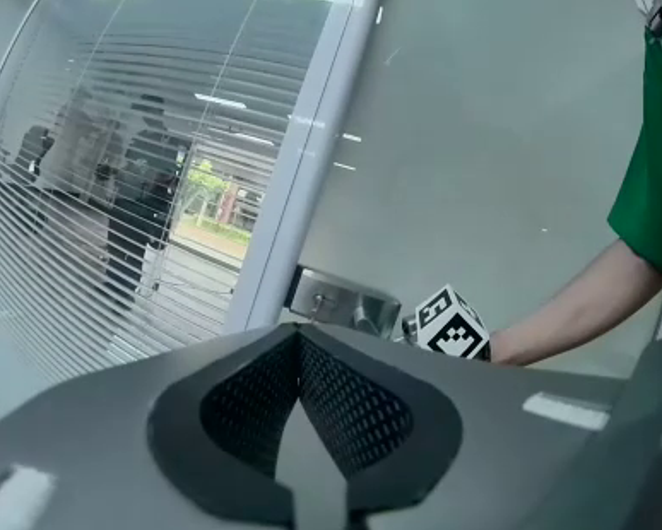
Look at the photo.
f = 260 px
Depth estimate for the surface at (x=94, y=188), please.
Answer:
Approximately 35.4 cm
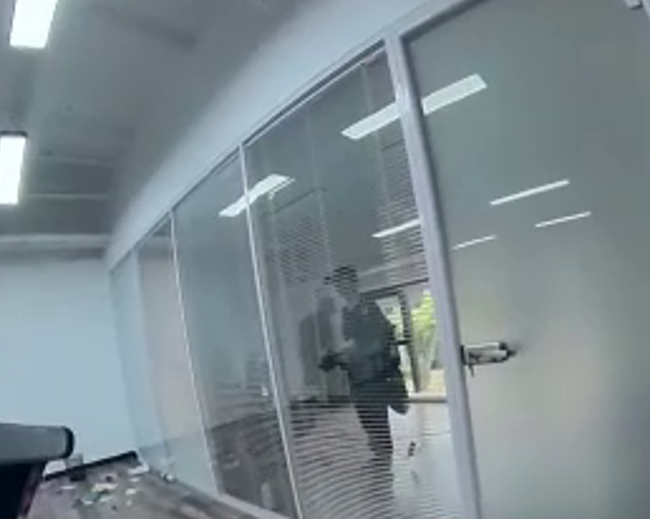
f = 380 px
Depth estimate for the surface at (x=46, y=283), please.
Answer:
Approximately 407.8 cm
